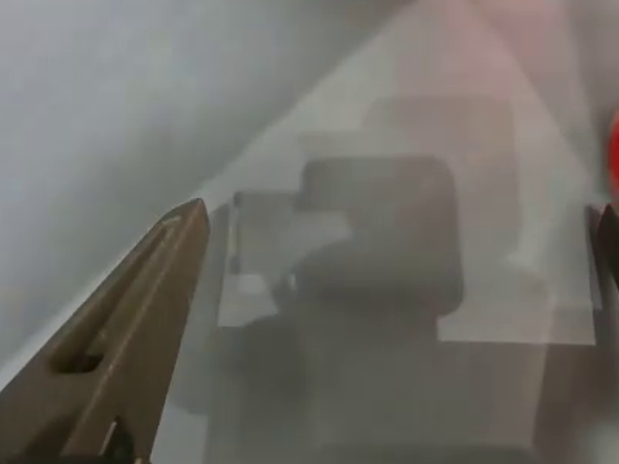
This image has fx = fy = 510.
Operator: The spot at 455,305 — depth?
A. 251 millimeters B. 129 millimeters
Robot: B. 129 millimeters
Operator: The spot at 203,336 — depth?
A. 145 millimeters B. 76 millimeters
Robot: A. 145 millimeters
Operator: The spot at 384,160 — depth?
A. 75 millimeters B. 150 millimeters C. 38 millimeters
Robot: B. 150 millimeters
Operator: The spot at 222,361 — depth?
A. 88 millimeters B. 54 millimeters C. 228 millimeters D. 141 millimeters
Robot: D. 141 millimeters
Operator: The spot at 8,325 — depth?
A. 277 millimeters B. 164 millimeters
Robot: B. 164 millimeters
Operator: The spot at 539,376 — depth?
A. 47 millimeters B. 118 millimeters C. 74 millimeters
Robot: B. 118 millimeters
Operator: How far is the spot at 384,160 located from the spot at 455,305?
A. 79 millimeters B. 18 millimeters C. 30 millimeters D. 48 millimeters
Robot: D. 48 millimeters
